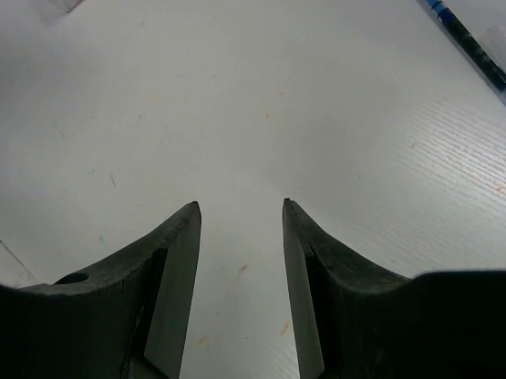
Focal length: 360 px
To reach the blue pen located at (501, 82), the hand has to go right.
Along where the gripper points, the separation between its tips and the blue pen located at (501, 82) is 12 cm.
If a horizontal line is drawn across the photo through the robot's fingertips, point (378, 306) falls below it.
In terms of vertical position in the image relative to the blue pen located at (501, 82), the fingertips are further down.
